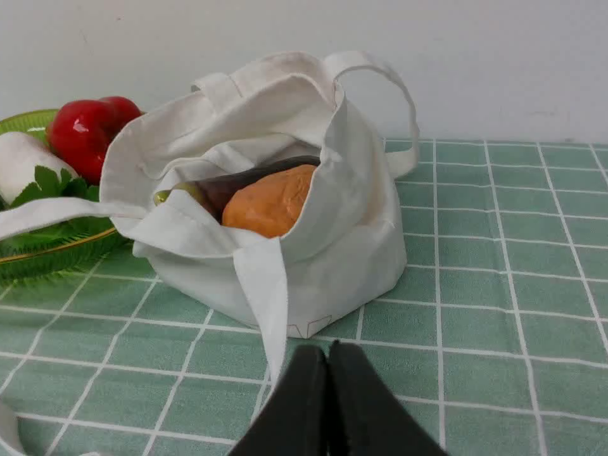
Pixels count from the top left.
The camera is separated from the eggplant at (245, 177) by 39.3cm.
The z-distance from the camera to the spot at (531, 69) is 49.9cm.
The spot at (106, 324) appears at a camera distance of 33.9cm.
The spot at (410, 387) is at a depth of 29.9cm.
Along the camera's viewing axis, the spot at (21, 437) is 27.7cm out.
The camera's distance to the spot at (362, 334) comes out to 32.9cm.
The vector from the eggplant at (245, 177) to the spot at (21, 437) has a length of 20.4cm.
